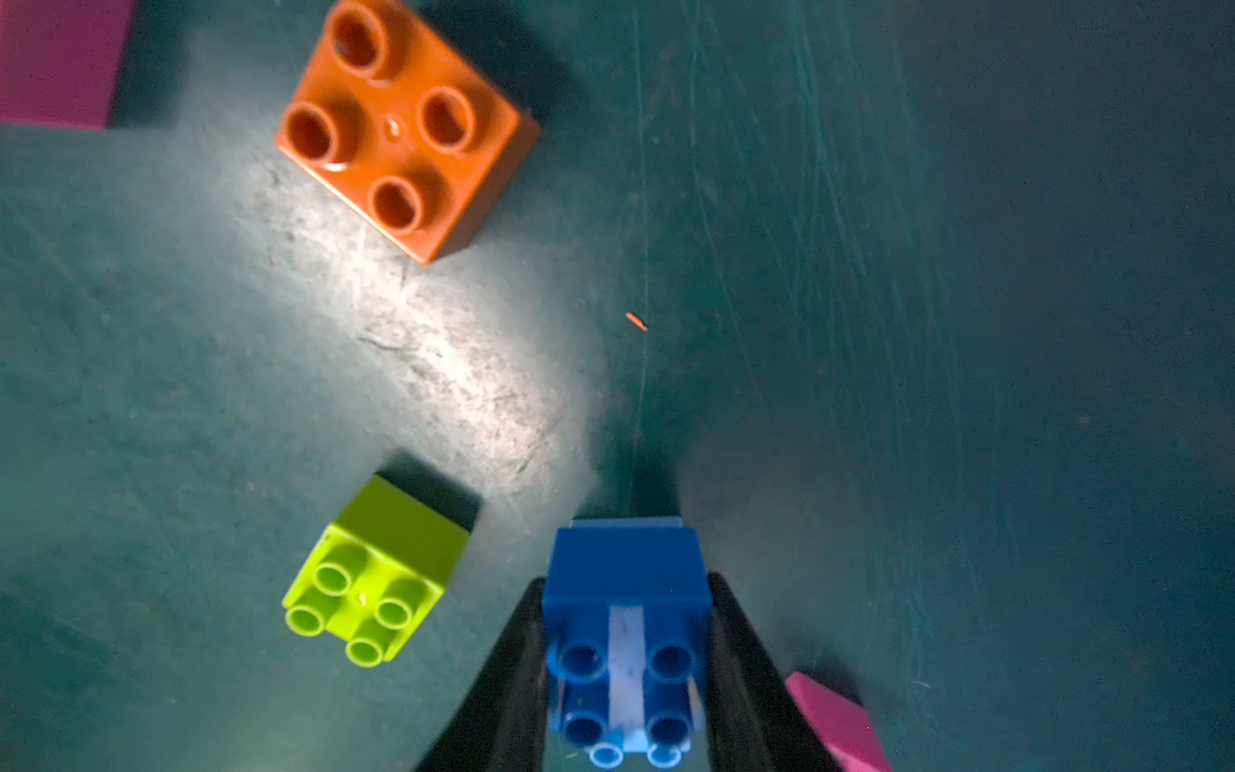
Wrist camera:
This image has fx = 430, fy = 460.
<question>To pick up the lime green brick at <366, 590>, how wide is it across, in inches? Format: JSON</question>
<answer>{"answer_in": 1.2}</answer>
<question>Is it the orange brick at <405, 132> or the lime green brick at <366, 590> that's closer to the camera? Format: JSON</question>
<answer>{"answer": "orange brick"}</answer>
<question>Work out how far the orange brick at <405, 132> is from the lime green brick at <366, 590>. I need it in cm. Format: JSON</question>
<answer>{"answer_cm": 9.9}</answer>
